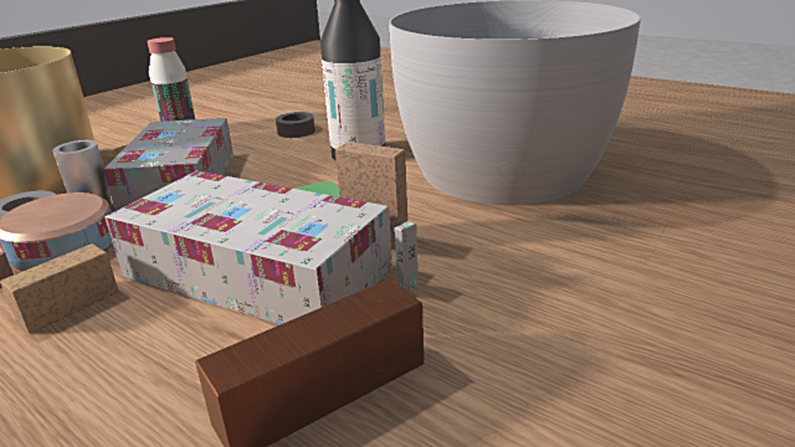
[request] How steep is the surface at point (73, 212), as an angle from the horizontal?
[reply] 0°
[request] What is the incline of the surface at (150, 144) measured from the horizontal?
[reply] 0°
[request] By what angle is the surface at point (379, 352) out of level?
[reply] 90°
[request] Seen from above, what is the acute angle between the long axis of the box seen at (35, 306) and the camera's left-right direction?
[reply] 50°
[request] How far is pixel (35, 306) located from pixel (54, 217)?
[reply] 0.107m
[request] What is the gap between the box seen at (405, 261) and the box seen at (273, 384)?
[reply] 0.051m
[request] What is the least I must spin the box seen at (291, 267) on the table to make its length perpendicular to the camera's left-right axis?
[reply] 62°
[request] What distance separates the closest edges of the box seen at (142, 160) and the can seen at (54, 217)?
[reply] 0.025m
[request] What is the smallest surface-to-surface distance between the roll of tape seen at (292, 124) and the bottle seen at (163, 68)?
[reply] 0.107m
